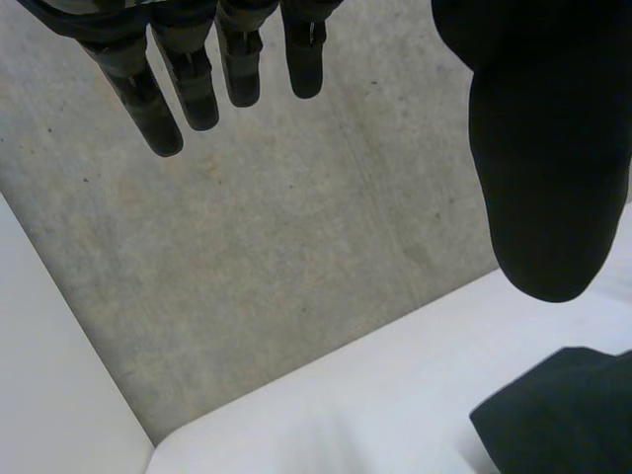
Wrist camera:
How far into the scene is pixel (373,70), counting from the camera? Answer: Roughly 27.1 inches
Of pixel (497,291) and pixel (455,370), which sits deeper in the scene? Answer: Pixel (497,291)
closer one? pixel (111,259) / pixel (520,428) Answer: Pixel (520,428)
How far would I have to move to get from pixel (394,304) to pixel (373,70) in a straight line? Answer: Roughly 17.1 inches
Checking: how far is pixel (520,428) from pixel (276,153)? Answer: Roughly 21.0 inches
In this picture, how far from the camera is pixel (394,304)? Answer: Roughly 29.6 inches
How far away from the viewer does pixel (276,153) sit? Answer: Roughly 26.8 inches
